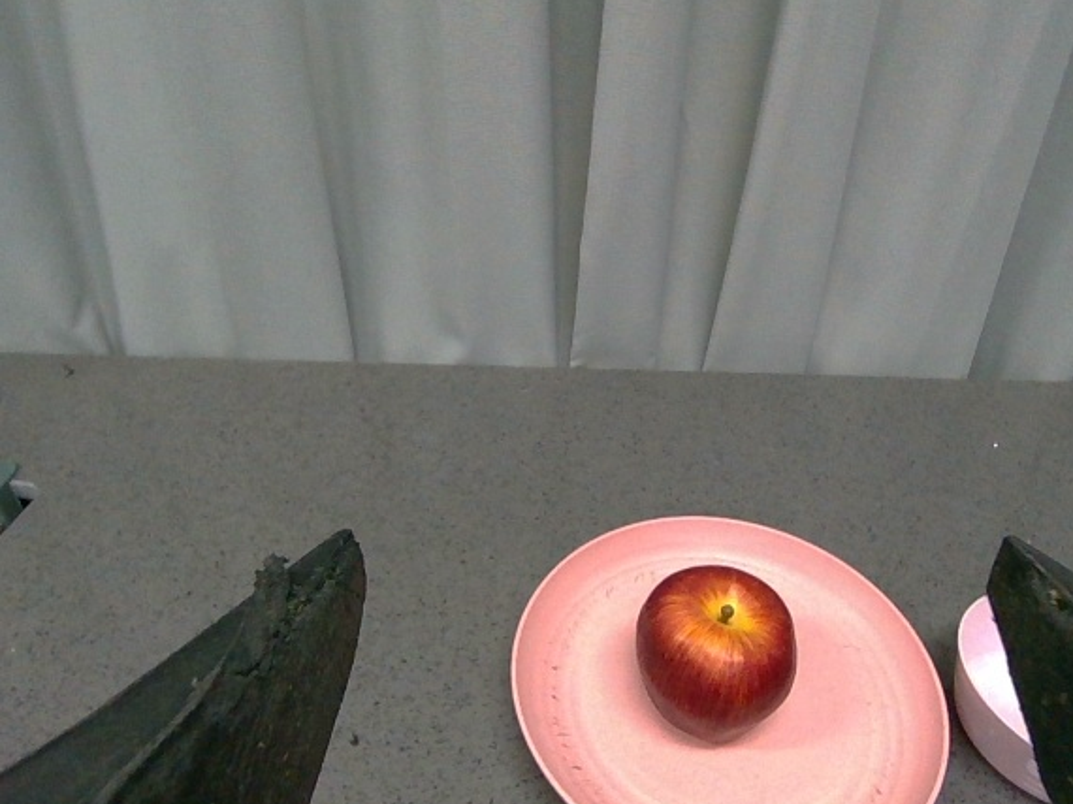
[request] A hand reaching in from which edge of the photo is more likely to knock the apple, left or right? Answer in JSON.
[reply] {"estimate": "right"}
[request] If this photo were mirrored left to right, would the apple end up on the right half? Answer in JSON.
[reply] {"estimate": "no"}
